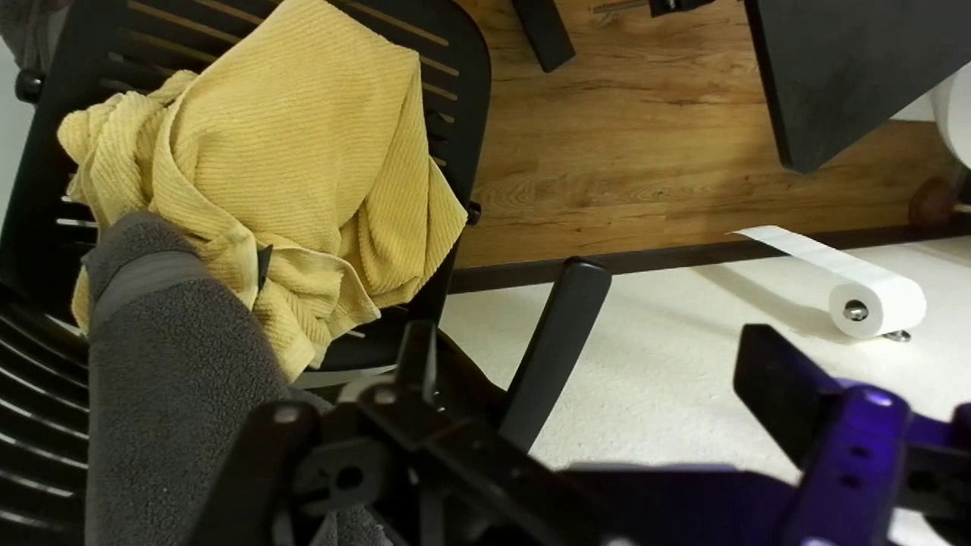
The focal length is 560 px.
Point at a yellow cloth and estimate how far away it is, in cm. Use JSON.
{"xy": [271, 150], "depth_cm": 53.1}
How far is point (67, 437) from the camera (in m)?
0.438
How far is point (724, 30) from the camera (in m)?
1.356
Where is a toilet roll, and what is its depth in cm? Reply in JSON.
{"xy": [875, 287], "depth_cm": 106.4}
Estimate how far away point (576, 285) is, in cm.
51.6
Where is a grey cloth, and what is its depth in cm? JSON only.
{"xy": [183, 362], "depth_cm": 44.6}
